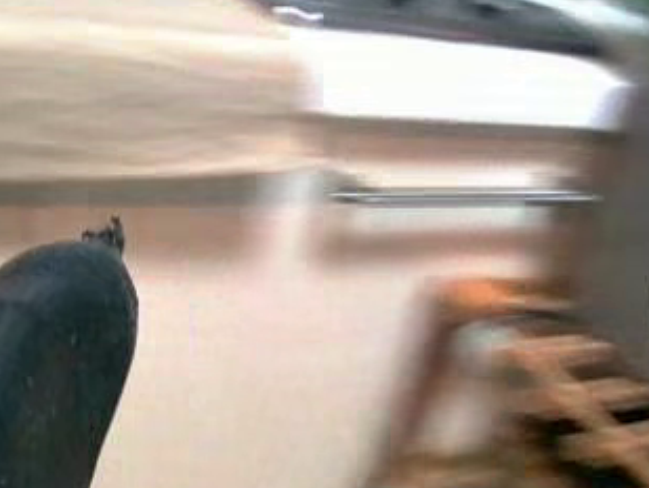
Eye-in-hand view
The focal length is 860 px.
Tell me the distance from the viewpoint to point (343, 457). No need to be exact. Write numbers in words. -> sixty-nine centimetres
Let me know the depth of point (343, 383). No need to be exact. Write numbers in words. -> sixty-four centimetres
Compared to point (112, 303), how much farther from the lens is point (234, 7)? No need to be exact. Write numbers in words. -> forty centimetres
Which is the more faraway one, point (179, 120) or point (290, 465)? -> point (290, 465)
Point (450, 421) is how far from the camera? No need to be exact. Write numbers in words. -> sixty-eight centimetres
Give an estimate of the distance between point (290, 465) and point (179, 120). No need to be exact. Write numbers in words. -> thirty-four centimetres
